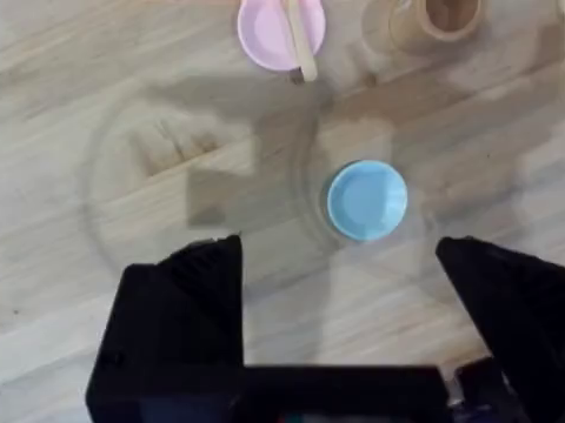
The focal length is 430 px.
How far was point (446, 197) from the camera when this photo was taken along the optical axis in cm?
45.0

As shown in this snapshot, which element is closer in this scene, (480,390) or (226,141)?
(226,141)

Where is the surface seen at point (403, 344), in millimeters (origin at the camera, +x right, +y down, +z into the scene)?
(128, 143, 470)

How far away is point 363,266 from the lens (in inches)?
17.68

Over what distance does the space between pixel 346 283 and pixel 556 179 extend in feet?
0.779

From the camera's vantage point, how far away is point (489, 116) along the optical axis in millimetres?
442

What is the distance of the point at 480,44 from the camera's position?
42.9 centimetres

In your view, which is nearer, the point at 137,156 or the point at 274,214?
the point at 137,156

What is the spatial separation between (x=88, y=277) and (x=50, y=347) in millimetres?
84

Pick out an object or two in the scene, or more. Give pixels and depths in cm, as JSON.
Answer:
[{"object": "pale wooden utensil", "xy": [303, 41], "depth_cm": 38.9}, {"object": "pink plate", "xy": [270, 29], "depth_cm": 39.4}]

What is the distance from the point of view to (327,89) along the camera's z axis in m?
0.415

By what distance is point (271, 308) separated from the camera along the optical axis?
17.39 inches

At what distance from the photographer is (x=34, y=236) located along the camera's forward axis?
0.395 m

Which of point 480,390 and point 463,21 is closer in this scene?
point 463,21

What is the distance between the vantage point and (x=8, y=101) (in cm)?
37.3

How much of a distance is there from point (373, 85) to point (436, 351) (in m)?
0.289

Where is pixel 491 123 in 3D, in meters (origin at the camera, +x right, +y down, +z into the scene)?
(0.205, -0.086, 0.444)

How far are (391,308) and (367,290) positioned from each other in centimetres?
3.3
